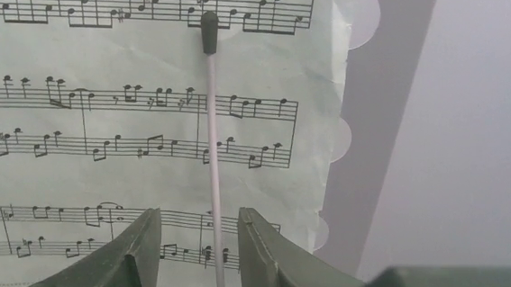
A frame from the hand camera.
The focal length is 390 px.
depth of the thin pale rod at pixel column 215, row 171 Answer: 15.2 cm
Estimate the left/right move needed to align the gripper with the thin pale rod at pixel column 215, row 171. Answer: right 1.2 cm
